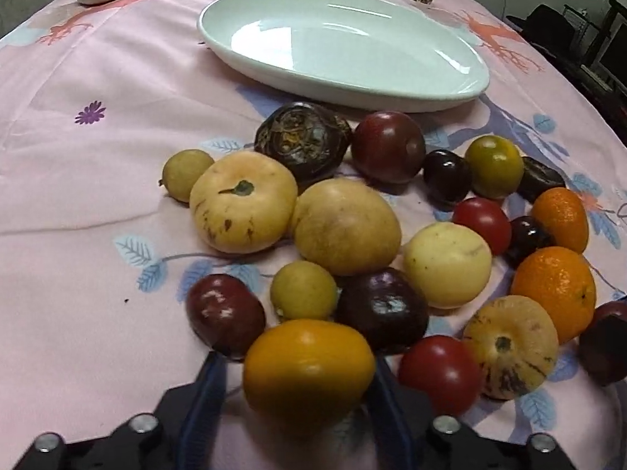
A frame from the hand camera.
Query: How wide is the smooth orange-yellow fruit, for grasping purposes (centimeters)? Return JSON.
Result: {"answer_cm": 3.7}
Query: How far do you reckon the pink floral cloth at pixel x=15, y=252 is from the smooth orange-yellow fruit at pixel x=309, y=366 (centimeters)? Return JSON.
Result: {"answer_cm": 16.0}
Query: Depth of the pink floral cloth from the viewer (centimeters)? Return JSON.
Result: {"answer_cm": 13.6}
